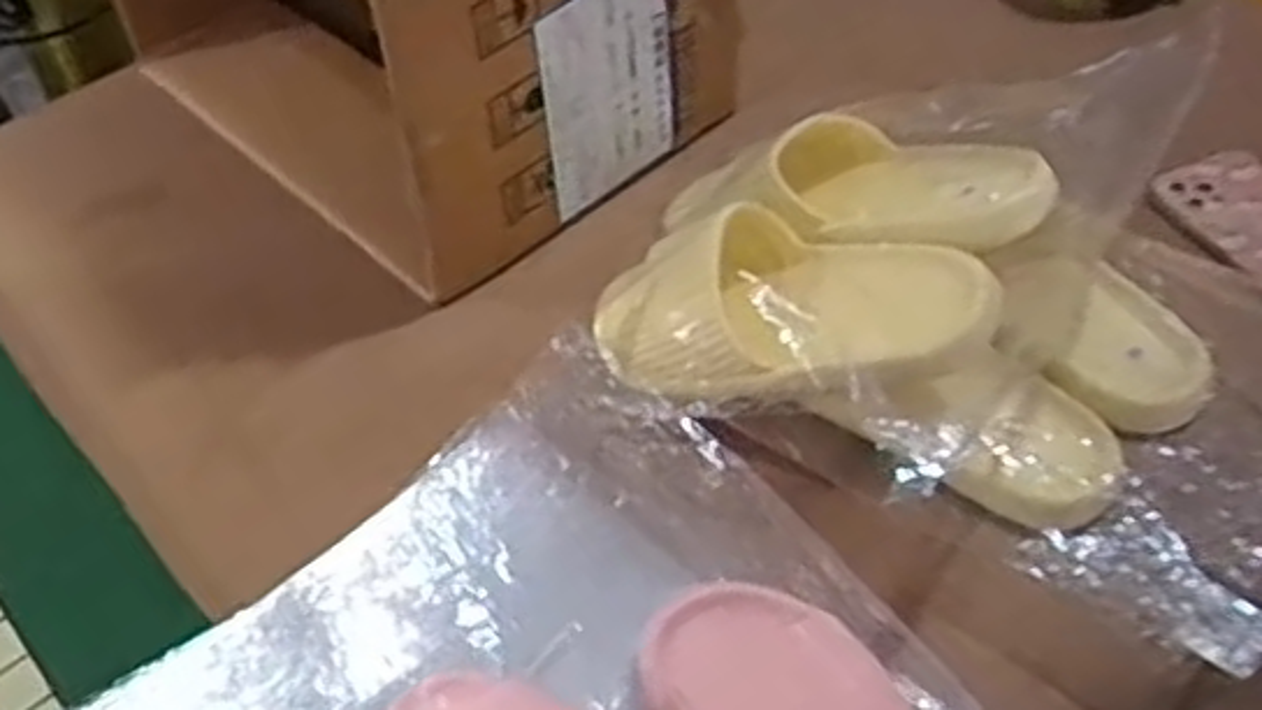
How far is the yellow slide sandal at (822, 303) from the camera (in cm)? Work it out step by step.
Opposite edges: (594, 316), (999, 282)
Actual span ~ 23.2 cm
Apparent span = sqrt((999 - 594)**2 + (316 - 282)**2) = 406 px
Focal length ~ 1300 px
Depth = focal length * actual span / apparent span = 1300 * 23.2 / 406 = 74.3 cm
